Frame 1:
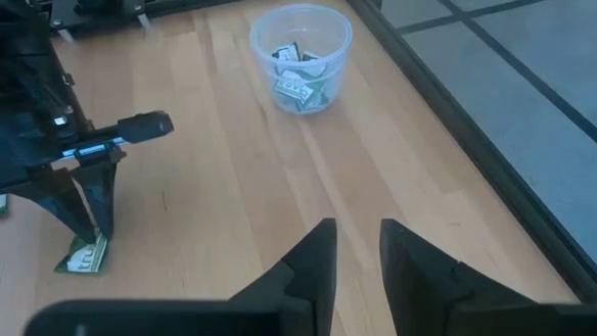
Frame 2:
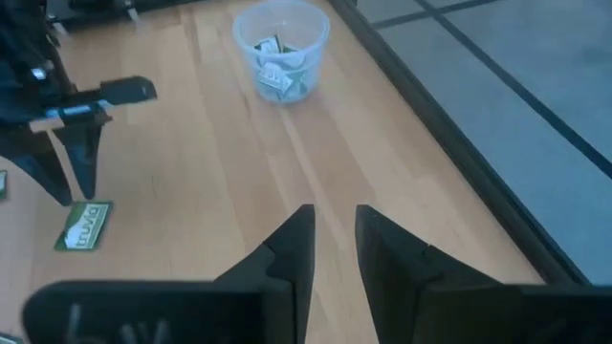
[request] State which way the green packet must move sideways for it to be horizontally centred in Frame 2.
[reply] right
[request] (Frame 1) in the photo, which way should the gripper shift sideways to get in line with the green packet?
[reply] left
